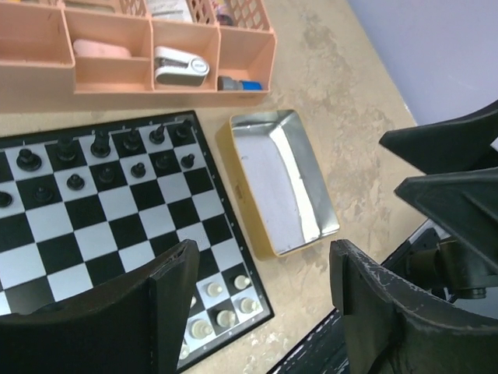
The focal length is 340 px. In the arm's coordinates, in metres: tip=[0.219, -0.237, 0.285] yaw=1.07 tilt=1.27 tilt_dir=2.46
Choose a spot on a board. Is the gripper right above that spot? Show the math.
Board: pixel (39, 248)
Spot straight below the gripper: (156, 292)
Offset right in the image ≈ -0.112 m
Offset up in the image ≈ 0.033 m
Image right, in the arm's axes = (cos(yaw), sin(yaw)) = (cos(1.07), sin(1.07)) = (0.480, 0.877)
Image up, in the arm's axes = (-sin(yaw), cos(yaw)) = (-0.877, 0.480)
Move = offset right * image right + offset up * image up = -0.112 * (0.480, 0.877) + 0.033 * (-0.877, 0.480) = (-0.083, -0.082) m
Goal = tip + move = (0.219, -0.237) + (-0.083, -0.082) = (0.136, -0.319) m
Distance to move = sqrt((-0.083)^2 + (-0.082)^2) = 0.117 m
Lined up (within 0.02 m)? 0.117 >= 0.02, so no
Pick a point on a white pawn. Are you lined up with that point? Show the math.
White pawn: pixel (201, 327)
Spot straight below the gripper: (156, 292)
Offset right in the image ≈ 0.052 m
Offset up in the image ≈ -0.034 m
Image right, in the arm's axes = (cos(yaw), sin(yaw)) = (cos(1.07), sin(1.07)) = (0.480, 0.877)
Image up, in the arm's axes = (-sin(yaw), cos(yaw)) = (-0.877, 0.480)
Move = offset right * image right + offset up * image up = 0.052 * (0.480, 0.877) + (-0.034) * (-0.877, 0.480) = (0.055, 0.029) m
Goal = tip + move = (0.219, -0.237) + (0.055, 0.029) = (0.274, -0.208) m
Distance to move = sqrt(0.055^2 + 0.029^2) = 0.062 m
Lined up (within 0.02 m)? 0.062 >= 0.02, so no
